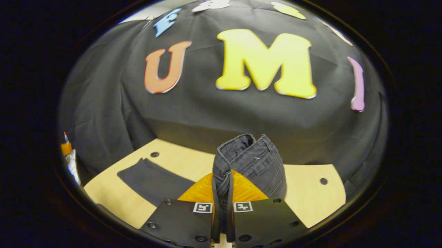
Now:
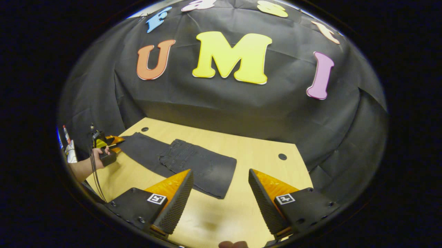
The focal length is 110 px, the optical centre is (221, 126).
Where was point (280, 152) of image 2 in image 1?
[321, 176]
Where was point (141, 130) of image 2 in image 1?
[149, 155]
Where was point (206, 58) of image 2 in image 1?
[235, 63]
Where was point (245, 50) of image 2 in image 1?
[285, 53]
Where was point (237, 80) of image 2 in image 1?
[279, 93]
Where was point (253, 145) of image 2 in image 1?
[294, 175]
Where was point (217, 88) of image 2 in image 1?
[251, 104]
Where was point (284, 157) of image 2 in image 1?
[325, 182]
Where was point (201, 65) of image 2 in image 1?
[228, 72]
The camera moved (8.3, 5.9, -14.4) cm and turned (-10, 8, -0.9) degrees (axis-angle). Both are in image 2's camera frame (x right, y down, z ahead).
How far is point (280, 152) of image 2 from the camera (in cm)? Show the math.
In image 1: (321, 176)
Lens distortion: too large to triangulate
Depth ≈ 53.1 cm
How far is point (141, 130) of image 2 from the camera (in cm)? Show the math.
In image 1: (149, 155)
Lens distortion: too large to triangulate
Depth ≈ 58.2 cm
